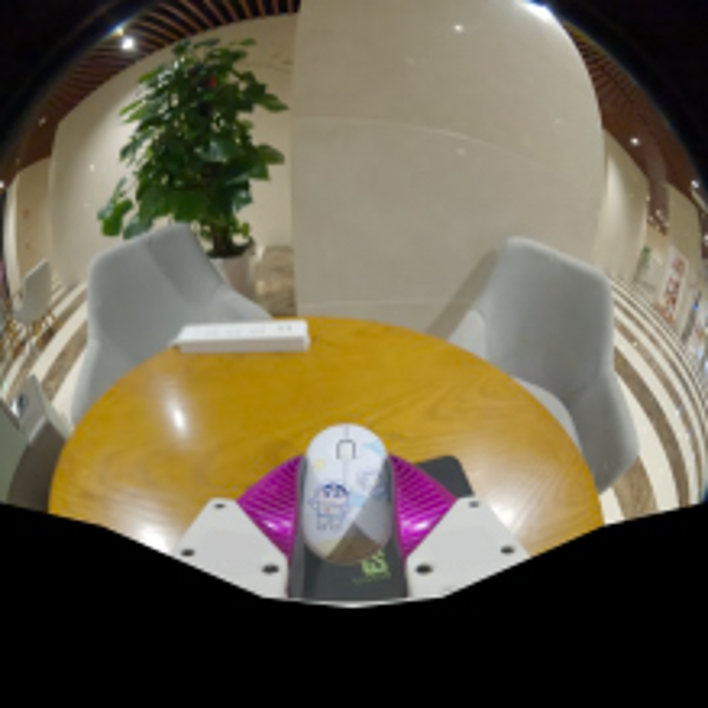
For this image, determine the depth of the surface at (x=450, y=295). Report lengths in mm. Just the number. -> 1019
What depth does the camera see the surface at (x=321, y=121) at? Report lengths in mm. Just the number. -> 574
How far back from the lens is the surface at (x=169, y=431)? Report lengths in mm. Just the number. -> 313
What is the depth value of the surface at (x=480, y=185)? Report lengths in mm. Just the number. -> 756
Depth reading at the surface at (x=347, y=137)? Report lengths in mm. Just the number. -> 619
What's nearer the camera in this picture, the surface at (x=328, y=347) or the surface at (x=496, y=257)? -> surface at (x=328, y=347)
